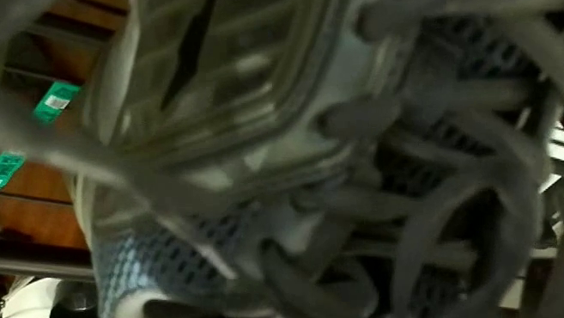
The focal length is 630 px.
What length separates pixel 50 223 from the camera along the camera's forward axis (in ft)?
2.322

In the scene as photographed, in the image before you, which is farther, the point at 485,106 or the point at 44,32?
the point at 44,32

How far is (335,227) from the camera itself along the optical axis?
0.399 ft

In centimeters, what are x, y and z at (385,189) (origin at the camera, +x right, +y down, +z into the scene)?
(2.0, 0.6, 12.1)

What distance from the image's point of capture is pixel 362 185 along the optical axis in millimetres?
120

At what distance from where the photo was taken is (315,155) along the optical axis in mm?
116

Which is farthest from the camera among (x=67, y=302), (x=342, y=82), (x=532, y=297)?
(x=67, y=302)

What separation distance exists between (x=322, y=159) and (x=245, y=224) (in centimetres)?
2.0

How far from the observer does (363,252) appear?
0.409 feet

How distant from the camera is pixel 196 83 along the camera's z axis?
0.118 metres

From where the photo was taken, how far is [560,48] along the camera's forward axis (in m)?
0.114

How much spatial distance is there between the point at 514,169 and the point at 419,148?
1.8 centimetres

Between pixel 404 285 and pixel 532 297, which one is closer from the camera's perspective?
pixel 404 285

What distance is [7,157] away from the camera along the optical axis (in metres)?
0.593

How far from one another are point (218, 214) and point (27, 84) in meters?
0.481

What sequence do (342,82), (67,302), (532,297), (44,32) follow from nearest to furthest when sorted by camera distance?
(342,82)
(532,297)
(44,32)
(67,302)

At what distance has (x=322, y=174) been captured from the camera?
0.117 metres

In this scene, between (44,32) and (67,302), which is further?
(67,302)

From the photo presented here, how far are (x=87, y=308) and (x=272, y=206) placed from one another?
2.409 feet

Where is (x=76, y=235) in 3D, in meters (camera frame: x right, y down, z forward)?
(-0.242, 0.091, 0.732)

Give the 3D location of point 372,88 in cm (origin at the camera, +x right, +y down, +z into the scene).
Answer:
(1.6, -1.2, 11.3)
